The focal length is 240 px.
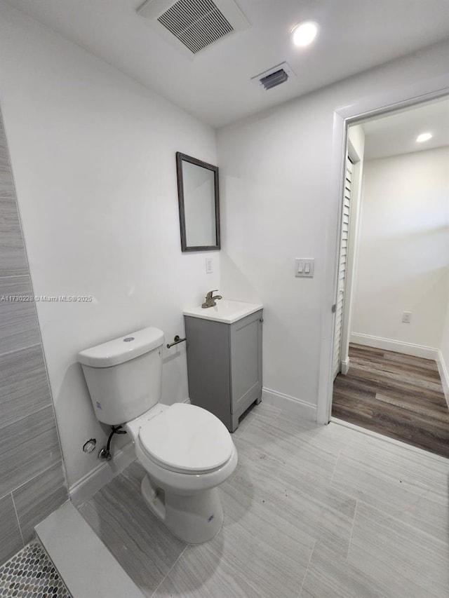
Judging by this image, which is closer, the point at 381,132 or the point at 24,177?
the point at 24,177

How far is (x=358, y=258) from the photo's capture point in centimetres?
304

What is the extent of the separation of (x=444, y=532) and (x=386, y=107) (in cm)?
208

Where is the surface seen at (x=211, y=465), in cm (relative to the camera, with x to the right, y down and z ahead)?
(-5, 65, 95)

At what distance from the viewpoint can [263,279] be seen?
1.85m

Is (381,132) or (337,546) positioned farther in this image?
(381,132)

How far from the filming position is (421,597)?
89cm

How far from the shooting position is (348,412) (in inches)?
74.9

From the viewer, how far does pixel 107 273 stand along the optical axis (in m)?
1.29

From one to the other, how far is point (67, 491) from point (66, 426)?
0.34 m

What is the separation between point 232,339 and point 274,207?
0.96 metres

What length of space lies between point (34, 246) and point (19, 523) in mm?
1207

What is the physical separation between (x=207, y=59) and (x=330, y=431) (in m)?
2.31

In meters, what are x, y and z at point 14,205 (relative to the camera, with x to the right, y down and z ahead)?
(-0.82, -0.36, 0.95)

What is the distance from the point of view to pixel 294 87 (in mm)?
1418

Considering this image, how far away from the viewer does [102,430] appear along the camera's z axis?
1.35m

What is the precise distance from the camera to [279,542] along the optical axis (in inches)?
42.6

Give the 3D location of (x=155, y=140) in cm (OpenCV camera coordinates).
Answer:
(-42, -95, 147)

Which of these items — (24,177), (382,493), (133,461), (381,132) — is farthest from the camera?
(381,132)

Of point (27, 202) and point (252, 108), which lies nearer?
point (27, 202)

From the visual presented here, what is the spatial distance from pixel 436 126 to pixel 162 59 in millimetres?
2157

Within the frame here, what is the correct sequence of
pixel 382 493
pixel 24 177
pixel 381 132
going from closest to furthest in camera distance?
pixel 24 177 < pixel 382 493 < pixel 381 132

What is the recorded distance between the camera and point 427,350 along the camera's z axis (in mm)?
2742
